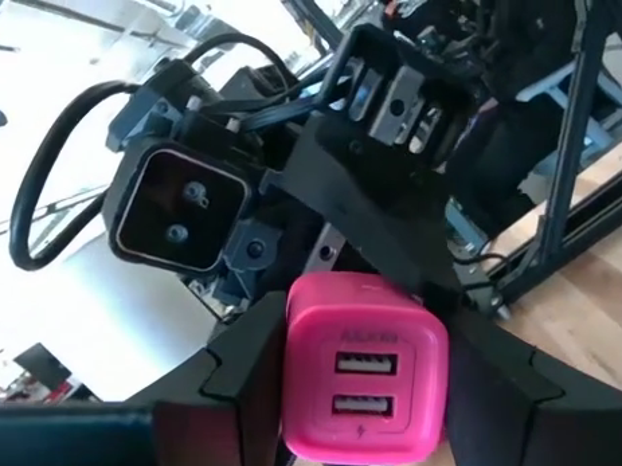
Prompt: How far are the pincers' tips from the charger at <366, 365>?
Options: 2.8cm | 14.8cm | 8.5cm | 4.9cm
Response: 2.8cm

